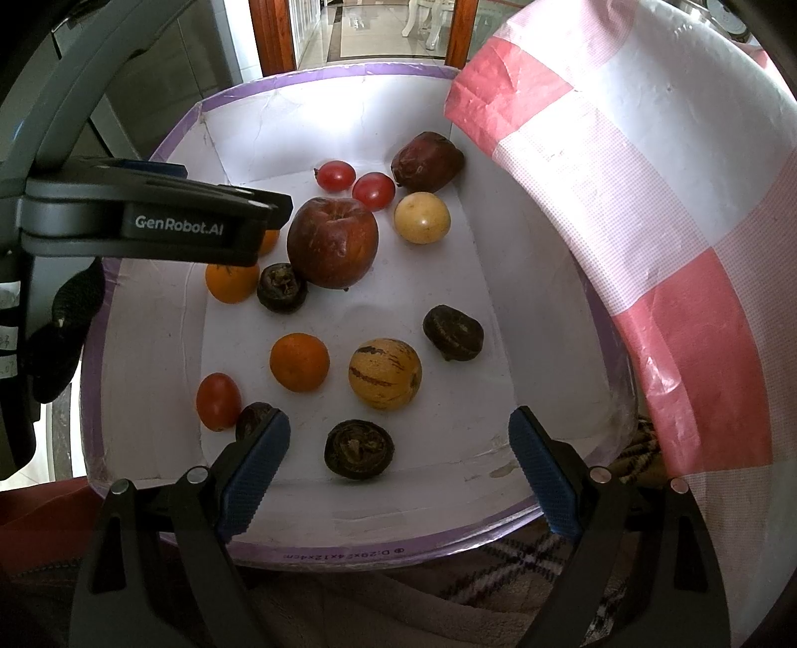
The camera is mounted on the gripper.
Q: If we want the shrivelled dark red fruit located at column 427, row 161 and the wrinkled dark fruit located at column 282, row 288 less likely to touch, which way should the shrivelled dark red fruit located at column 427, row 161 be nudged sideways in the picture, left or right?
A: right
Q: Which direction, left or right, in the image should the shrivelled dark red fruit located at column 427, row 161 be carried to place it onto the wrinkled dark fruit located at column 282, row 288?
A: left
